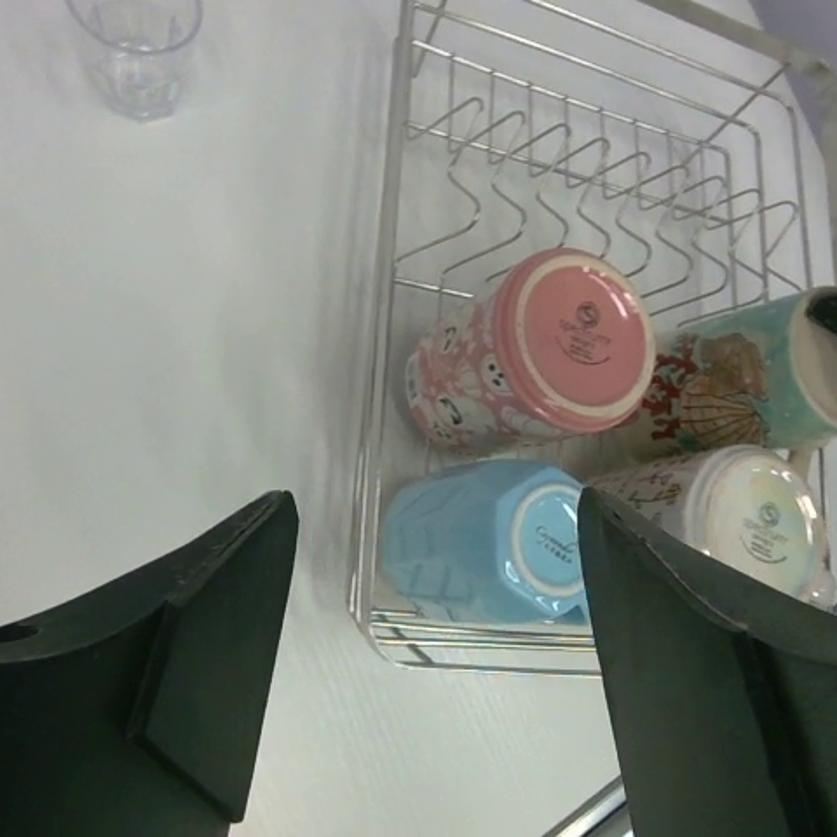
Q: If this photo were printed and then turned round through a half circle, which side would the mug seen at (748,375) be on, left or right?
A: left
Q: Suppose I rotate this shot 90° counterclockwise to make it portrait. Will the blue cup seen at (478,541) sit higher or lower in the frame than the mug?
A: lower
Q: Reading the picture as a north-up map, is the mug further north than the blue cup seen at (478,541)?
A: yes
